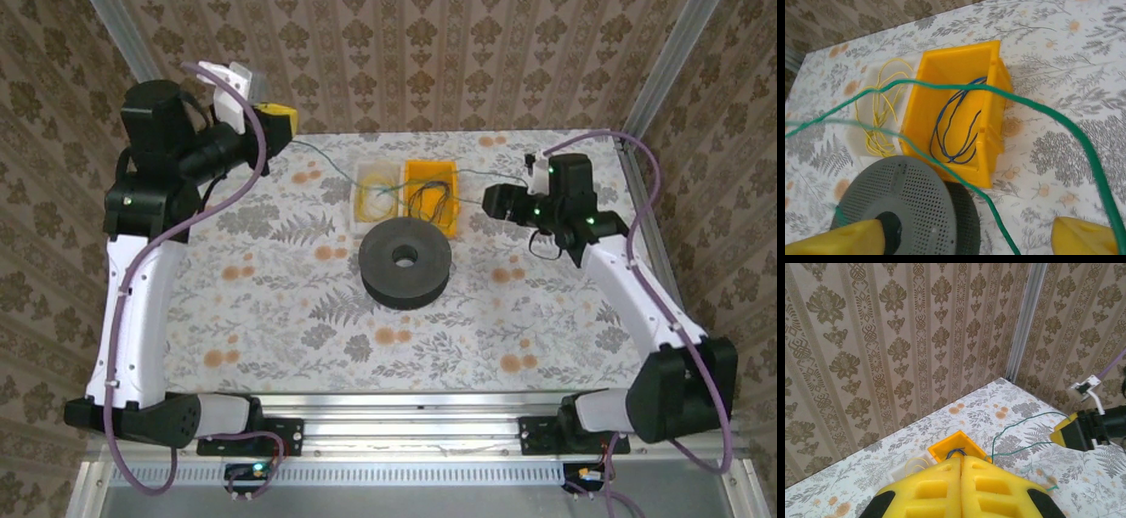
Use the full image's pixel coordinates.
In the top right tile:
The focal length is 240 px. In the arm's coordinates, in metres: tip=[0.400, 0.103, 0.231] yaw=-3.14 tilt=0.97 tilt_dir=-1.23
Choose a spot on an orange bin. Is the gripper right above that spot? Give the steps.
Orange bin: pixel (925, 113)
Where the gripper would land: (1053, 245)
Error right in the picture ~ -0.141 m
Error up in the picture ~ 0.180 m
Picture right, in the arm's axes = (cos(yaw), sin(yaw)) = (cos(-3.14), sin(-3.14)) = (-1.000, -0.002)
Picture up, in the arm's axes = (-sin(yaw), cos(yaw)) = (0.002, -1.000)
Move = error right * picture right + error up * picture up = -0.141 * (-1.000, -0.002) + 0.180 * (0.002, -1.000) = (0.141, -0.180) m
New position = tip + move = (0.400, 0.103) + (0.141, -0.180) = (0.541, -0.077) m
Length of the move = sqrt(0.141**2 + (-0.180)**2) = 0.229 m
Lined up (within 0.02 m)? 0.229 >= 0.02, so no
